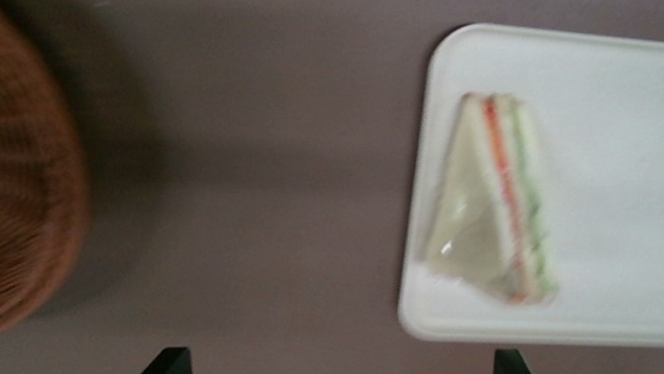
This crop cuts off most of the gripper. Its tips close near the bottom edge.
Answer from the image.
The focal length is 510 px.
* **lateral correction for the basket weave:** Left
